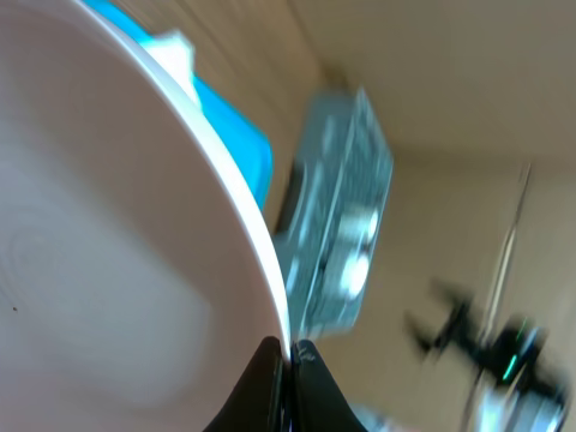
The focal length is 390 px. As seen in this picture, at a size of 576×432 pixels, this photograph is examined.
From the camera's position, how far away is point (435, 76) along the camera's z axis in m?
0.728

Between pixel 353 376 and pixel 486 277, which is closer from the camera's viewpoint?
pixel 486 277

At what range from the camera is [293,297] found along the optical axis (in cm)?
73.6

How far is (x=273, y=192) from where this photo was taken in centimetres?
72.8

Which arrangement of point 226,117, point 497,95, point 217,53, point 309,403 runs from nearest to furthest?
point 309,403 → point 217,53 → point 226,117 → point 497,95

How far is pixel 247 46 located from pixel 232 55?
0.043m

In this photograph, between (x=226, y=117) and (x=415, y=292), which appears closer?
(x=226, y=117)

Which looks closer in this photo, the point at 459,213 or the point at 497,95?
the point at 497,95

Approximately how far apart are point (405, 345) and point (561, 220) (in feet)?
1.738

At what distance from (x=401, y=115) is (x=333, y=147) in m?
0.268

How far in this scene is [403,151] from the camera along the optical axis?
115.9 cm

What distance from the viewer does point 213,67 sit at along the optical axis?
1.641ft

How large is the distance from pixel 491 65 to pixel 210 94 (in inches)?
18.76

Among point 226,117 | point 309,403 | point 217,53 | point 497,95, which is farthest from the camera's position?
point 497,95

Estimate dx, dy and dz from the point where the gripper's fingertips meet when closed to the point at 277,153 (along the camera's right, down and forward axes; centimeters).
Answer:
(-1.8, -14.8, 61.5)

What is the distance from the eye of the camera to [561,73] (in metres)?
0.612

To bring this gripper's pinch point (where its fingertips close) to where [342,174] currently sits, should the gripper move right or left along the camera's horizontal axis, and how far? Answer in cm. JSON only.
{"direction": "right", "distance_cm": 10.5}

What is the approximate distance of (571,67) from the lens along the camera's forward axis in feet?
1.944

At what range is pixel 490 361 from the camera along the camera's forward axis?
668mm

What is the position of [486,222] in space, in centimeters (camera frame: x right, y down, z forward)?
(55.2, 1.9, 107.7)

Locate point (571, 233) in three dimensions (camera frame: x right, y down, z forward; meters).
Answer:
(0.735, 0.045, 0.996)

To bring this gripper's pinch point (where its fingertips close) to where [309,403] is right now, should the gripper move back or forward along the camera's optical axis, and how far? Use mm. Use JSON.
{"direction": "back", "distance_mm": 33}

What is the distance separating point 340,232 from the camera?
2.749ft

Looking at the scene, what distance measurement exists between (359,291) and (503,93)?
23.62 inches

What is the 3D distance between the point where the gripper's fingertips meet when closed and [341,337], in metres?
1.127

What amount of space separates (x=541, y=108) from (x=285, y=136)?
1.595 feet

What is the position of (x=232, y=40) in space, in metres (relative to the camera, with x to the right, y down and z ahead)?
(-0.075, -0.236, 0.523)
